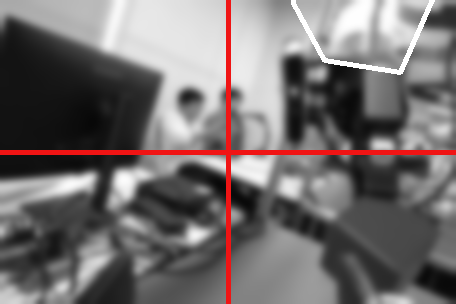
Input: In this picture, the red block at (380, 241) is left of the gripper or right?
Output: Easy: right.
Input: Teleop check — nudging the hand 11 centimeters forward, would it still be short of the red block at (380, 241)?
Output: No.
